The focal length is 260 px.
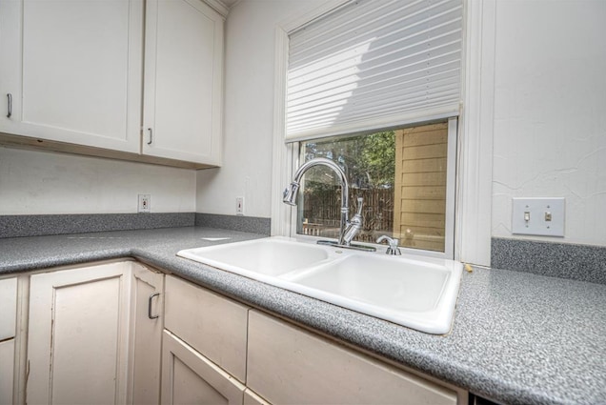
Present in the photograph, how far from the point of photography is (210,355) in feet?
2.35

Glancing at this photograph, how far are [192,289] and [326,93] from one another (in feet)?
3.37

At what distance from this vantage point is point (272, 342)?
58cm

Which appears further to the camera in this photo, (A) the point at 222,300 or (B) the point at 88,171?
(B) the point at 88,171

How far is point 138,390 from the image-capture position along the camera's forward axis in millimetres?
986

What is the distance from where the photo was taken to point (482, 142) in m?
0.87

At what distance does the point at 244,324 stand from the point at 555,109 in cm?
105

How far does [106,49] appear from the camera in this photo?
47.5 inches

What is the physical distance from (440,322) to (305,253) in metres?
0.74

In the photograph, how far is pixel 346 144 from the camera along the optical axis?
1289mm

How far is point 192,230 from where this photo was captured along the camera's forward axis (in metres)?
1.61

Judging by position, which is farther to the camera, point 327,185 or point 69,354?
point 327,185

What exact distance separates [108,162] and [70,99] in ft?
1.41

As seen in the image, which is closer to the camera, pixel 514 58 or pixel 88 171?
pixel 514 58

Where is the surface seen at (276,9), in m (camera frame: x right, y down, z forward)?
(-0.14, -1.07, 1.46)

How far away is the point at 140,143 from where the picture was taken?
1.34 meters

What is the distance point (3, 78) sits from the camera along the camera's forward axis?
3.18 feet

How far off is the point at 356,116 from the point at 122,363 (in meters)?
1.38

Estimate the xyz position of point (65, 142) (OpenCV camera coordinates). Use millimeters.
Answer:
(-1009, -255, 1114)

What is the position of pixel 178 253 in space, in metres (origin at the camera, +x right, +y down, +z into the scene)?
(-0.42, 0.18, 0.89)

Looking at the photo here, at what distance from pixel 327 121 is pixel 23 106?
122cm

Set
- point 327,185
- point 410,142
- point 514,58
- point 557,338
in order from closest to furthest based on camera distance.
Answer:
point 557,338
point 514,58
point 410,142
point 327,185

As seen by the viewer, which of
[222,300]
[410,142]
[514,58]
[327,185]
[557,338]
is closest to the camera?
[557,338]
